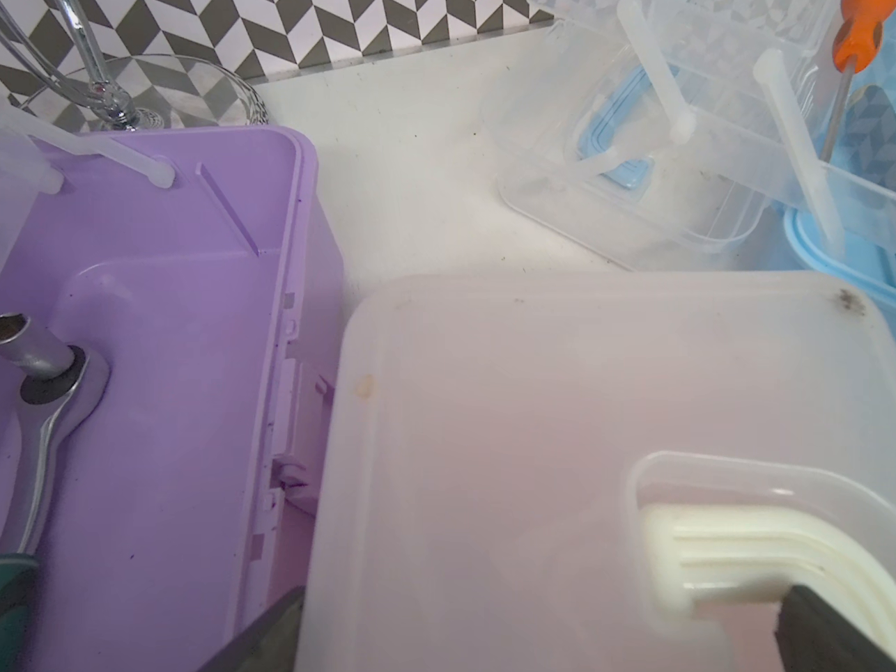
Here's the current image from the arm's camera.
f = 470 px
For the tool tip to get to the lid at x=538, y=406, move it 0.006 meters right, 0.019 meters up and 0.032 meters forward.
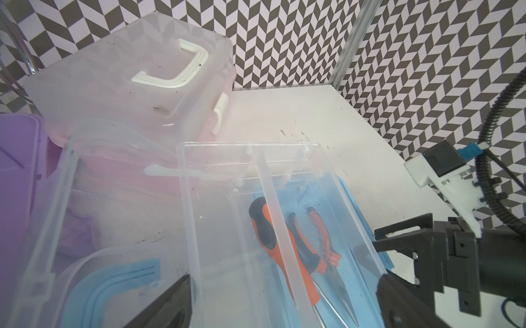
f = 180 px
For the tool tip to get to the lid at x=148, y=79, move it 0.146 meters left, 0.082 meters up and 0.176 meters forward.
